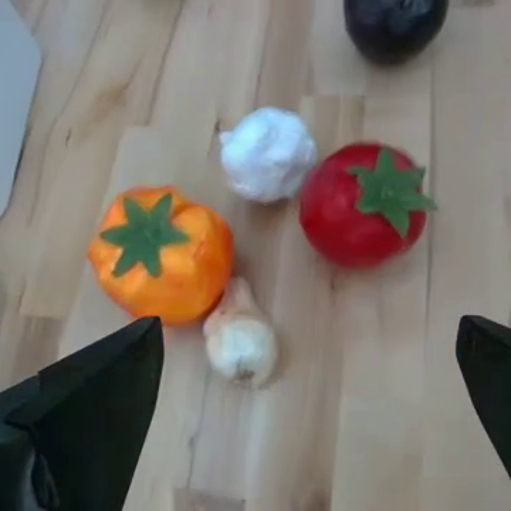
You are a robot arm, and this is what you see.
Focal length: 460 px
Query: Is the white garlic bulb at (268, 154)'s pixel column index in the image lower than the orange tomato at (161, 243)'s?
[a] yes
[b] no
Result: b
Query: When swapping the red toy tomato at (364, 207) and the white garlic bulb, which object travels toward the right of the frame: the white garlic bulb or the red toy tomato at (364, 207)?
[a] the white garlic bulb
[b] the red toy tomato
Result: a
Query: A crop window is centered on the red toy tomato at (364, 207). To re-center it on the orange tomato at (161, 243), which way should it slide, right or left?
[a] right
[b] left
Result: b
